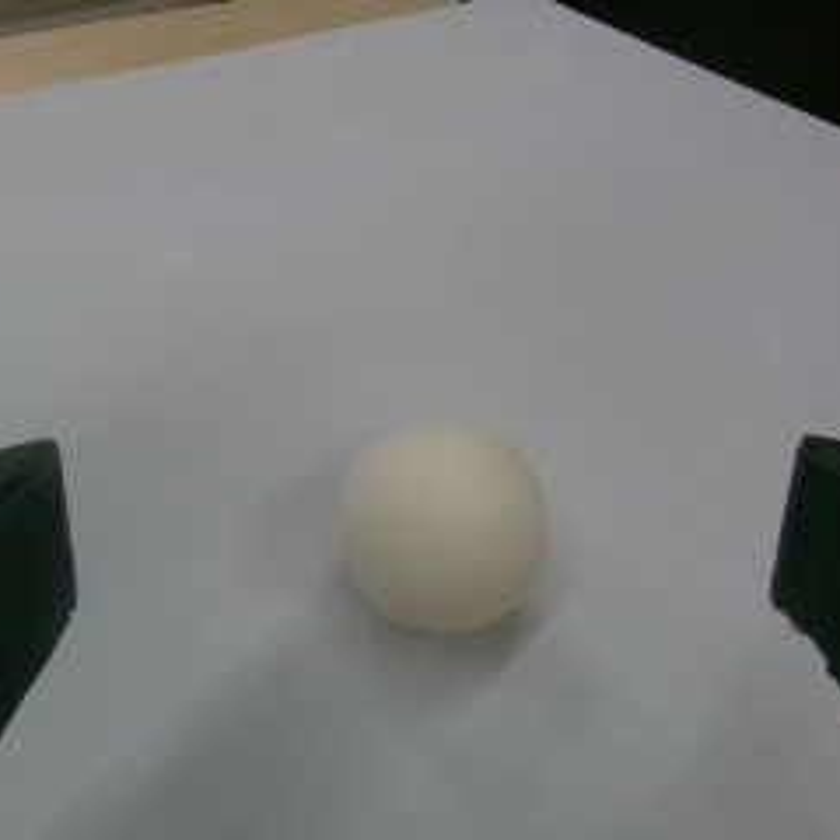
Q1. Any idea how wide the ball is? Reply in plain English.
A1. The ball is approximately 3.8 cm in width.

